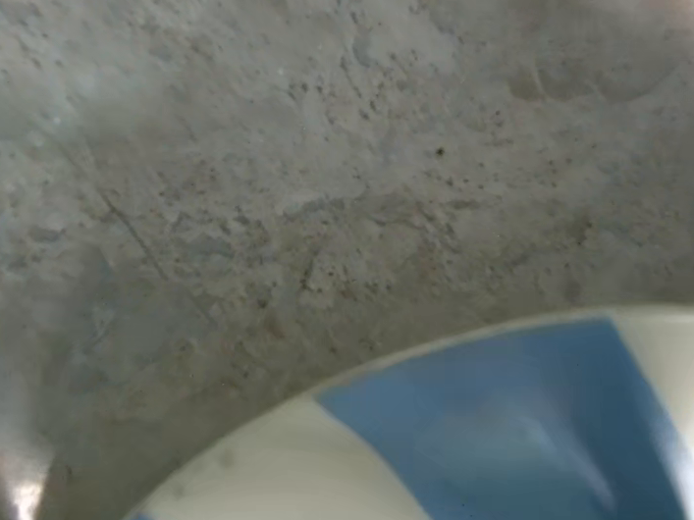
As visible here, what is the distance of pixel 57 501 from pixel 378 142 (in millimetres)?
76

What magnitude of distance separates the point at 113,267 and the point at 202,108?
0.087 feet

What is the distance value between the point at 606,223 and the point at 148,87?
103mm

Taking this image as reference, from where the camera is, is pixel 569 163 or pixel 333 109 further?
pixel 569 163

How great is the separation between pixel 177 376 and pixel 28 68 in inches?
1.97

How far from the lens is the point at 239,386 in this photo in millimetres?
116

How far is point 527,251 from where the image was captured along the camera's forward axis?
0.140 m

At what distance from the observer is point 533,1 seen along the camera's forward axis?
0.126 metres

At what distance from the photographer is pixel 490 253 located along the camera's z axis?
135 millimetres

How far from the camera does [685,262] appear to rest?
0.165 metres

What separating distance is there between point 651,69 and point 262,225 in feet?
0.309

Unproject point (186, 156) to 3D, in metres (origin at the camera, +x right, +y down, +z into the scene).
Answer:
(-0.025, -0.015, 0.103)

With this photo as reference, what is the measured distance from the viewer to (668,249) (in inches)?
6.34

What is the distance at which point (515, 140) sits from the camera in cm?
13.2

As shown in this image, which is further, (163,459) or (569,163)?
(569,163)

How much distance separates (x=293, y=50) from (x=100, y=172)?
35 mm

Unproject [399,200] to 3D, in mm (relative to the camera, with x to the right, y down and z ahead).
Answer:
(10, -11, 123)

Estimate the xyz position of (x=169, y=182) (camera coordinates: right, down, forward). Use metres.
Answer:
(-0.028, -0.011, 0.102)

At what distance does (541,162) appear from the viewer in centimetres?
13.6

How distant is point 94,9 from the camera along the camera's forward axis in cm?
9.1
